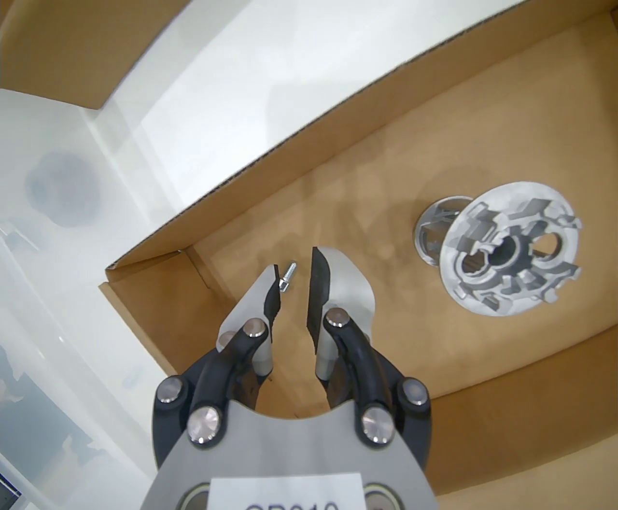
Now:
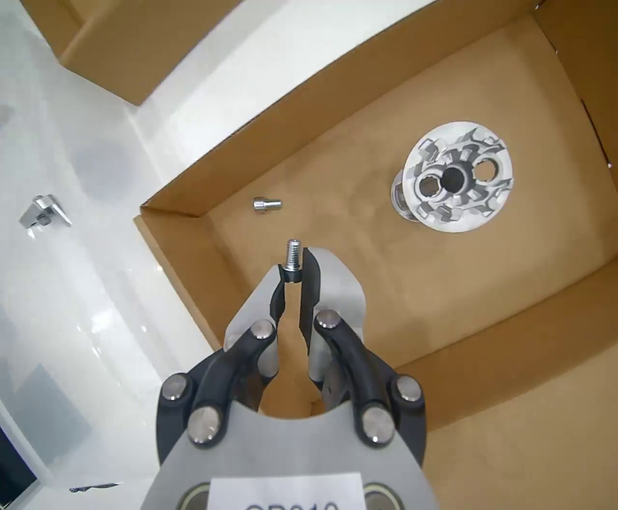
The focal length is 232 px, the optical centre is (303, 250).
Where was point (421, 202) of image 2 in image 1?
[461, 281]
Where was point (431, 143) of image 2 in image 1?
[487, 210]
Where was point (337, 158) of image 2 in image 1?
[351, 187]
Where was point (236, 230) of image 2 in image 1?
[228, 265]
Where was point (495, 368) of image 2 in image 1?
[507, 429]
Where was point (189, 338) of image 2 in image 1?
hidden
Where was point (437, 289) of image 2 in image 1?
[454, 336]
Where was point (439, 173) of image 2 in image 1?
[490, 248]
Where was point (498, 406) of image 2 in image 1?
[505, 475]
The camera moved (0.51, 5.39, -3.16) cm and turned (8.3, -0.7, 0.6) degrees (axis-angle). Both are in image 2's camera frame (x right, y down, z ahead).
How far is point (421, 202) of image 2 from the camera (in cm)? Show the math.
Same point in image 1: (461, 281)
Lens distortion: small
Corrected for the turn = (461, 281) rotated by (-8.3, 0.7, -0.6) degrees = (471, 315)
Parallax in y = 315 - 202 = 113 px
Pixels from centre = 315 - 250 = 65 px
Depth = (focal length · move down - pixels from centre · move ahead) / parallax = (232 · 5.39 - 65 · (-3.16)) / 113 = (1250.48 - (-205.4)) / 113 = 1455.88 / 113 = 12.9 cm
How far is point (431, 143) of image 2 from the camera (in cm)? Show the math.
Same point in image 1: (487, 210)
Lens distortion: too large to triangulate
Depth ≈ 12.1 cm
